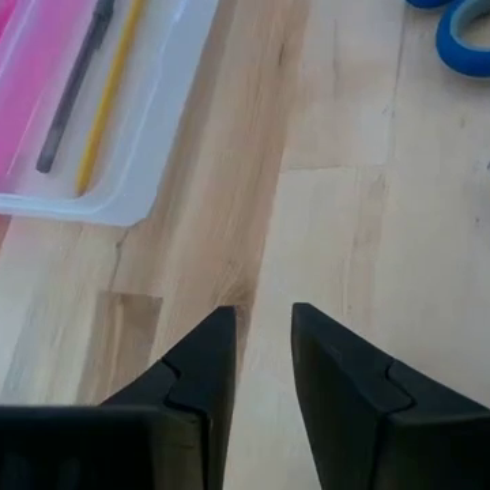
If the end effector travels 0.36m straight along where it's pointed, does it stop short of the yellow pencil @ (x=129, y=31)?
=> No.
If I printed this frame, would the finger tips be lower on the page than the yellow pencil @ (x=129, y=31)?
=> Yes.
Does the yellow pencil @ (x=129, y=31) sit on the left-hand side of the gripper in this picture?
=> Yes.
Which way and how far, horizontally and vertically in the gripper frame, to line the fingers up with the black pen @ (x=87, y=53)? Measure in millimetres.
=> Left: 98mm, up: 77mm.
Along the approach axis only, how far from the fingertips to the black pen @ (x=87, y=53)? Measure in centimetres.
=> About 21cm.
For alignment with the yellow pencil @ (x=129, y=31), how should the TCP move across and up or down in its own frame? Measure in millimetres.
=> Left: 68mm, up: 89mm.
